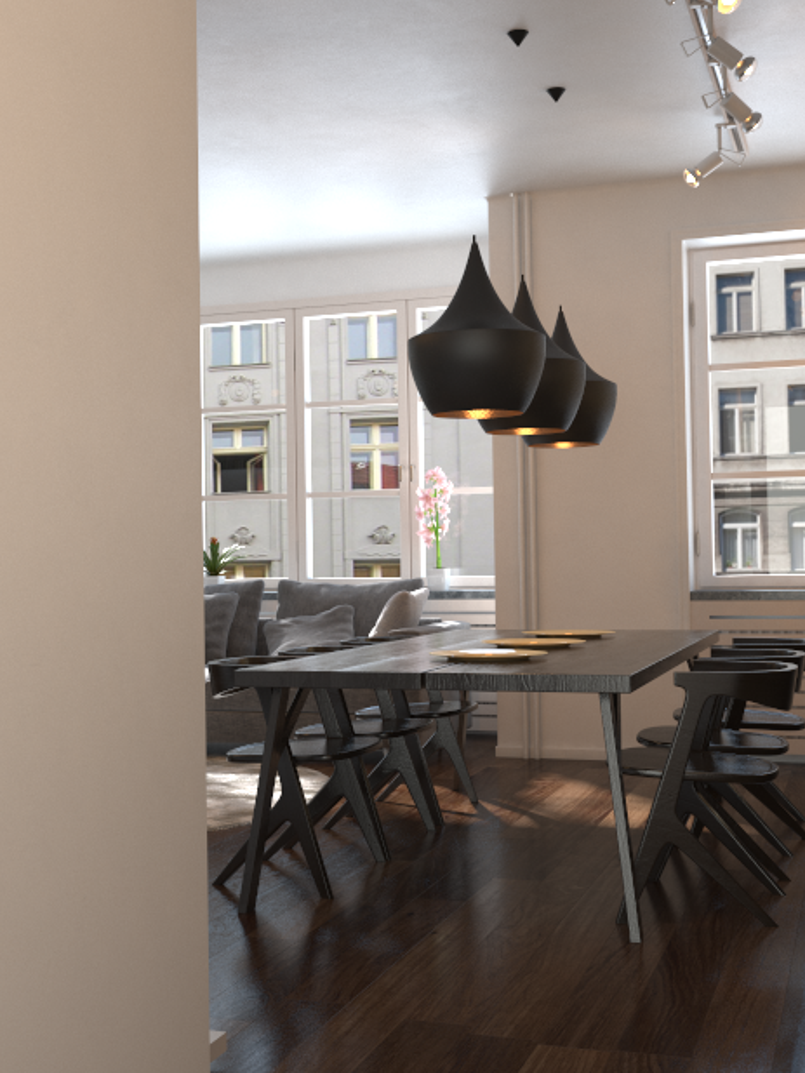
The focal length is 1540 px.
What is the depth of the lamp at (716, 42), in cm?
494.3
